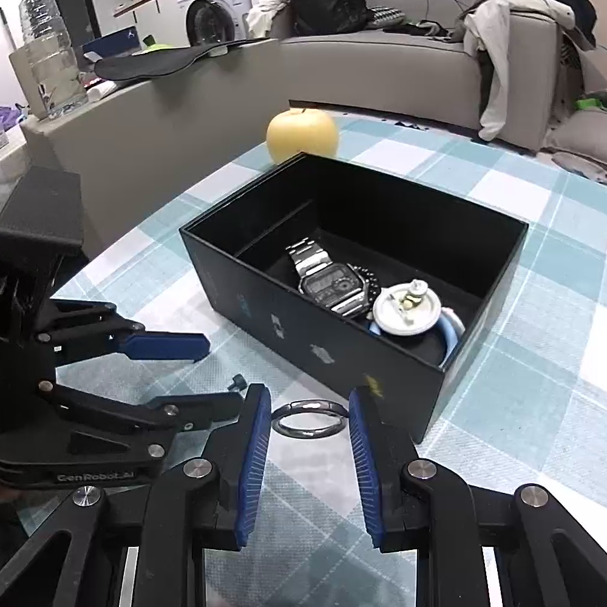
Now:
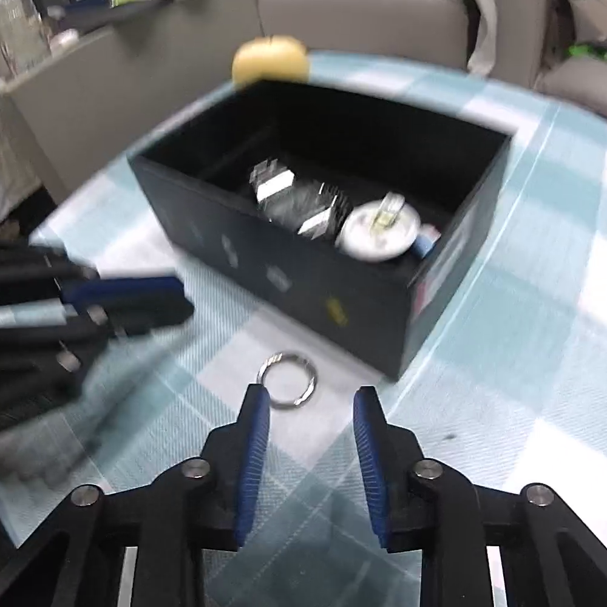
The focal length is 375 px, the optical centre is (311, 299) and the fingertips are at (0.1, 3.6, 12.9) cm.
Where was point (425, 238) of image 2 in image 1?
[447, 319]
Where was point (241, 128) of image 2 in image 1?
[282, 205]
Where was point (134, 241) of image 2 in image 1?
[176, 303]
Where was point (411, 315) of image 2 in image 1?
[439, 394]
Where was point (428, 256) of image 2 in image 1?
[457, 345]
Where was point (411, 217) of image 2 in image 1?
[435, 298]
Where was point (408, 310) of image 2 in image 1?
[439, 390]
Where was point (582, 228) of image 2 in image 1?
[586, 299]
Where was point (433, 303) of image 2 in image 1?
[454, 379]
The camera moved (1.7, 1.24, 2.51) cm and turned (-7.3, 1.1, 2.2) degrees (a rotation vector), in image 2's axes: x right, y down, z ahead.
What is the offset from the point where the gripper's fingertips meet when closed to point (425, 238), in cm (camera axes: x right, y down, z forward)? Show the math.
Match in image 1: (447, 319)
Lens distortion: too large to triangulate
Estimated depth ≈ 19.0 cm
Right of the camera ≈ 6.0 cm
Down from the camera ≈ -3.2 cm
Offset = (right, down, depth) − fingertips = (6.0, -3.2, 19.0) − (0.1, 3.6, 12.9) = (5.9, -6.8, 6.1) cm
Between the fingers? no
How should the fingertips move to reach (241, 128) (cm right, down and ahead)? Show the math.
Match in image 1: (282, 205)
Lens distortion: too large to triangulate
Estimated depth ≈ 23.4 cm
Right of the camera ≈ -4.8 cm
Down from the camera ≈ -11.6 cm
Offset = (right, down, depth) − fingertips = (-4.8, -11.6, 23.4) − (0.1, 3.6, 12.9) = (-4.9, -15.2, 10.5) cm
Between the fingers? no
